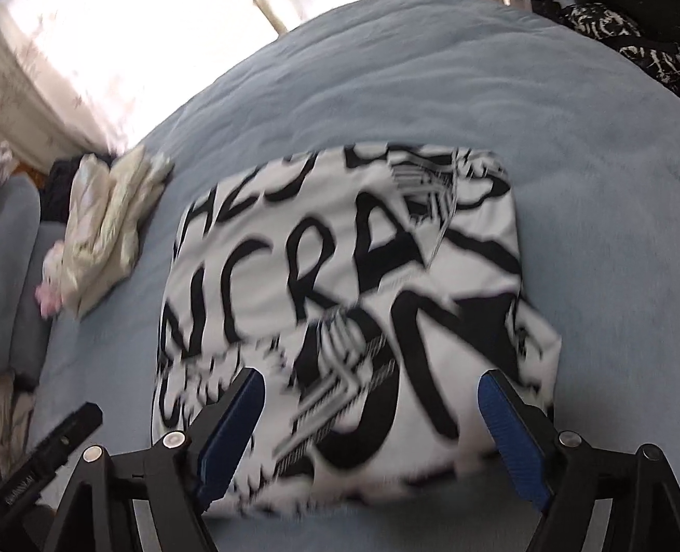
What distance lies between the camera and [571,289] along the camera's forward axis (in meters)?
0.277

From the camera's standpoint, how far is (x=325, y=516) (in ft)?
0.994

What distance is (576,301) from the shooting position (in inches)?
10.60

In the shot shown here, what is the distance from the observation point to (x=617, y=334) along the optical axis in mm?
232

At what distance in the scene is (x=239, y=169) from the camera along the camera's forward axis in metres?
0.645

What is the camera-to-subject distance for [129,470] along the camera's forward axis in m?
0.111

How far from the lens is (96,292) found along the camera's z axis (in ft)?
2.749

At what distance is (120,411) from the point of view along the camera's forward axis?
588 mm
